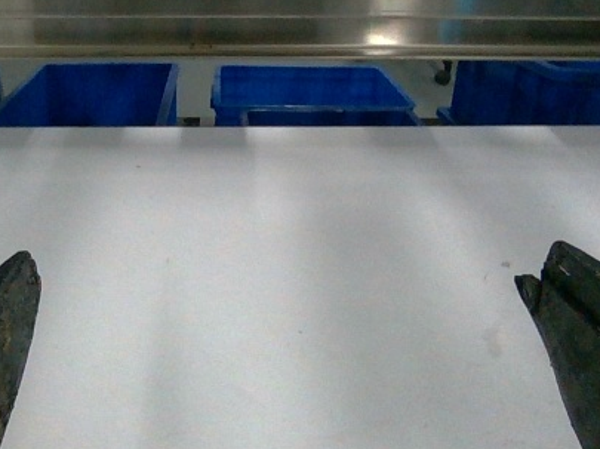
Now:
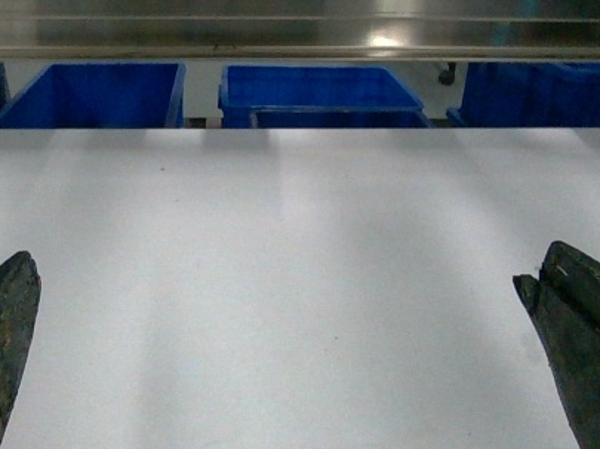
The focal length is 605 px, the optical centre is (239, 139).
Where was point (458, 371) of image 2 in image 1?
[419, 364]
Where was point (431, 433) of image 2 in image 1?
[388, 425]
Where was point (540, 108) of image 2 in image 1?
[526, 107]
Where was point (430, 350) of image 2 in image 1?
[393, 344]
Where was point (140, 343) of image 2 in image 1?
[107, 336]
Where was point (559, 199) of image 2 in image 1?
[531, 196]
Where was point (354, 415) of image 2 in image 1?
[314, 407]
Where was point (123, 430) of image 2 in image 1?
[85, 421]
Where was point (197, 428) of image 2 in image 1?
[158, 420]
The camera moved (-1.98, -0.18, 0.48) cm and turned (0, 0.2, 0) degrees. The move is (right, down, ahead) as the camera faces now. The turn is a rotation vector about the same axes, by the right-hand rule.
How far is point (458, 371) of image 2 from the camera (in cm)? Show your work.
Same point in image 1: (419, 364)
Lens distortion: small
Corrected for the turn = (419, 364) rotated by (0, -0.2, 0) degrees = (417, 364)
Shift in x = 417 - 458 = -41 px
Pixels from centre = 417 - 239 = 178 px
Depth = (focal length · move right - pixels from centre · move ahead) / shift = (605 · (-1.98) - 178 · 0.48) / (-41) = (-1197.9 - 85.44) / (-41) = -1283.34 / (-41) = 31.3 cm
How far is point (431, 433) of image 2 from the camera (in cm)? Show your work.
Same point in image 1: (388, 425)
Lens distortion: small
Corrected for the turn = (388, 425) rotated by (0, -0.2, 0) degrees = (386, 425)
Shift in x = 386 - 431 = -45 px
Pixels from centre = 386 - 239 = 147 px
Depth = (focal length · move right - pixels from centre · move ahead) / shift = (605 · (-1.98) - 147 · 0.48) / (-45) = (-1197.9 - 70.56) / (-45) = -1268.46 / (-45) = 28.2 cm
